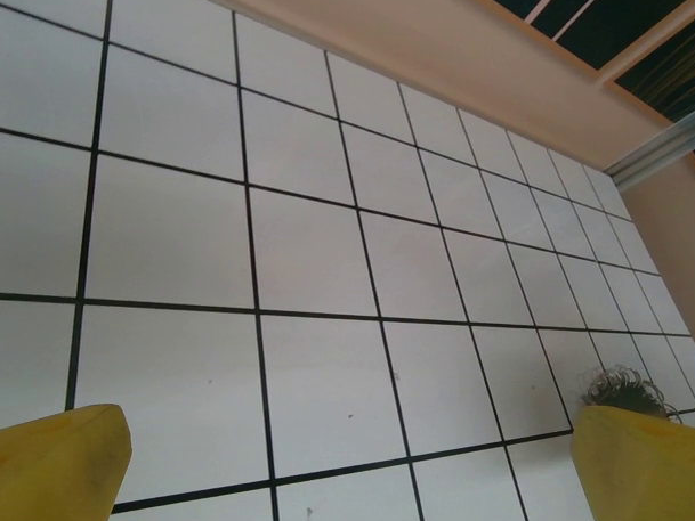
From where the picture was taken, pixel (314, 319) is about 12 inches away.
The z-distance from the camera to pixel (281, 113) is 15 inches.
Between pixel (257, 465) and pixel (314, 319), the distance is 4 inches.
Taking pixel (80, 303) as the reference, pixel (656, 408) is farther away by 10 inches.
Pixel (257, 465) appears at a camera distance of 10 inches.
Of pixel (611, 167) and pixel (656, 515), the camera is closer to pixel (656, 515).
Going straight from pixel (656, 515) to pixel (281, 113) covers 15 inches.
